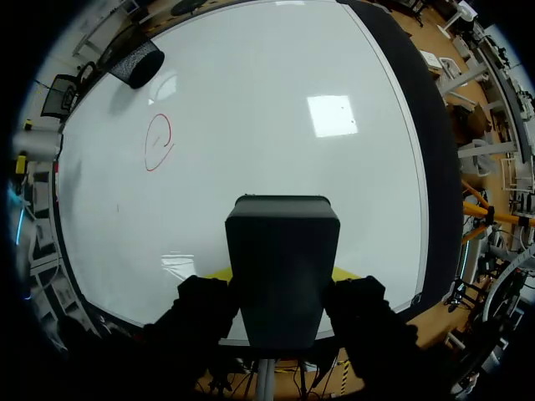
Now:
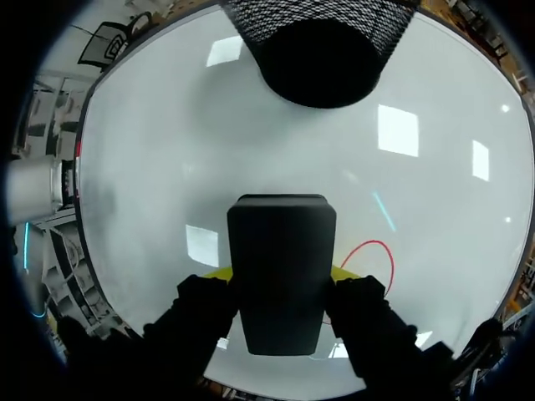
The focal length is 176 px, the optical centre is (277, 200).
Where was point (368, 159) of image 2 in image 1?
[153, 92]
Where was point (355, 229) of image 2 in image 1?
[150, 115]
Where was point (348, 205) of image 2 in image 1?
[147, 109]
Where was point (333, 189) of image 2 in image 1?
[143, 107]
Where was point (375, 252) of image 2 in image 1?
[158, 119]
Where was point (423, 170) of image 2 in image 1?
[175, 81]
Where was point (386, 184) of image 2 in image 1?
[159, 94]
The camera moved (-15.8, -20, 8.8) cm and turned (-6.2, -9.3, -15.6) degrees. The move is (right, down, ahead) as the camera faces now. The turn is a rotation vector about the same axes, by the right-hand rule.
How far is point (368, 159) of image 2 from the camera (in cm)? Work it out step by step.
In image 1: (153, 92)
Lens distortion: too large to triangulate
Estimated depth ~ 9.2 cm
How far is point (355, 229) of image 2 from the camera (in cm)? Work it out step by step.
In image 1: (150, 115)
Lens distortion: too large to triangulate
Estimated depth ~ 9.9 cm
